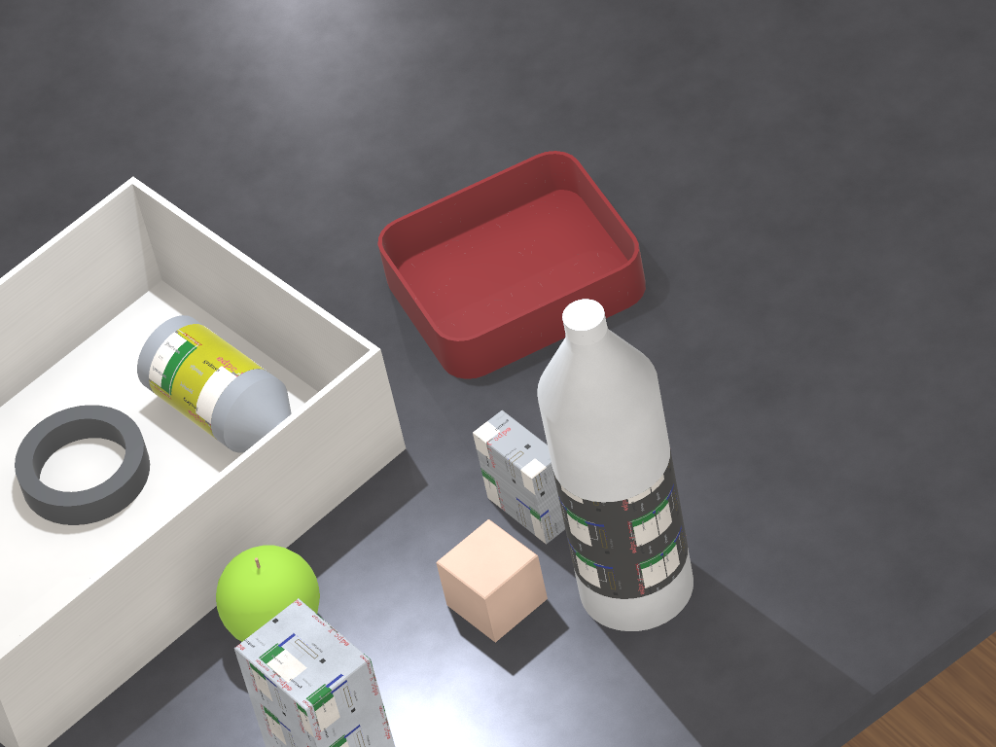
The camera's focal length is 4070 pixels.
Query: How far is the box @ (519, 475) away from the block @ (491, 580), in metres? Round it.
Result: 0.1
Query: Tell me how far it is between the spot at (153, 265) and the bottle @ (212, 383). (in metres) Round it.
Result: 0.2
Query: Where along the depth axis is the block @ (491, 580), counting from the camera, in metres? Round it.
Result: 3.1
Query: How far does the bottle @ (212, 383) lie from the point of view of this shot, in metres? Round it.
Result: 3.2
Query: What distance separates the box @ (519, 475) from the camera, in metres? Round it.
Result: 3.1
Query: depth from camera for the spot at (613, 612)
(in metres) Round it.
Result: 3.1
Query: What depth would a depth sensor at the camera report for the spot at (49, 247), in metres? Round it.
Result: 3.3
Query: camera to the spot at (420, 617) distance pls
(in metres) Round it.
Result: 3.1
